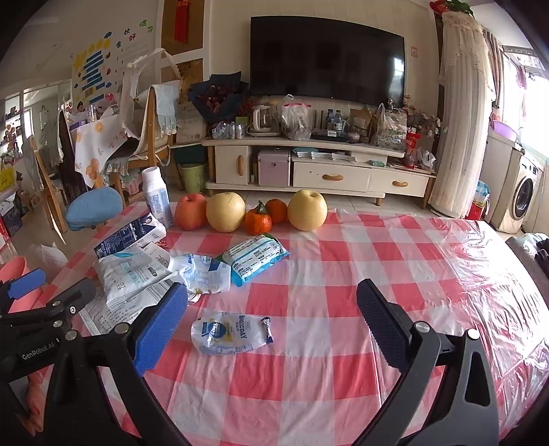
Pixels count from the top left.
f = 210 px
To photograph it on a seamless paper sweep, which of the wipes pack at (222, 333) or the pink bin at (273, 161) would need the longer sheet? the pink bin
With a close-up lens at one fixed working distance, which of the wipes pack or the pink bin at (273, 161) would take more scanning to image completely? the pink bin
